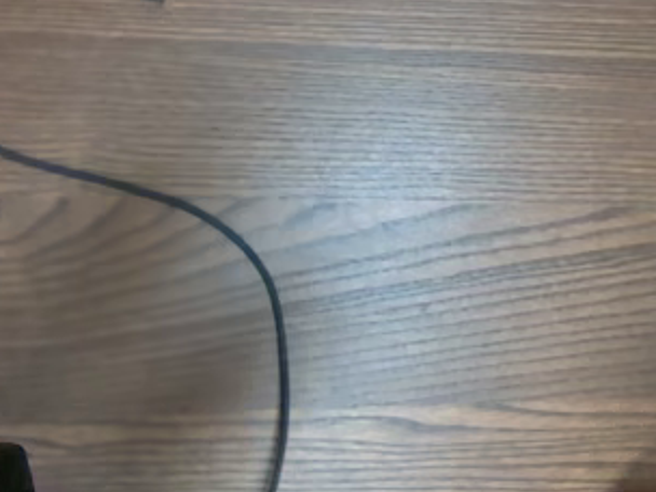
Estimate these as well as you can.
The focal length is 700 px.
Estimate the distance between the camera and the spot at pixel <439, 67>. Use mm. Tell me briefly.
About 419mm from the camera.

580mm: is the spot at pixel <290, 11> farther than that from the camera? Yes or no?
No.

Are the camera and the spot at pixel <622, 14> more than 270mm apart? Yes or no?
Yes.

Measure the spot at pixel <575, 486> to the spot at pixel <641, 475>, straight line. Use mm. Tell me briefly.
Best guess: 45mm.

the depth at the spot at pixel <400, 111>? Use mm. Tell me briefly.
Roughly 416mm.

